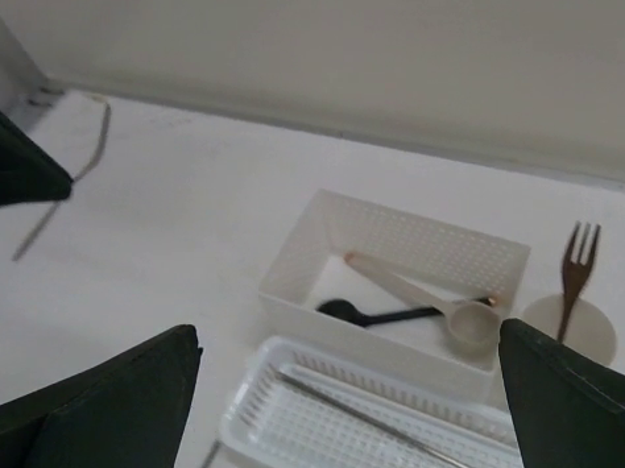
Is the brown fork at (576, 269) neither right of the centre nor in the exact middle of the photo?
no
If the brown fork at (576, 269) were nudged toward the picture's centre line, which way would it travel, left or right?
left
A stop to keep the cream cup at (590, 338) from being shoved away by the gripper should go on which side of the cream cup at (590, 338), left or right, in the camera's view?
right
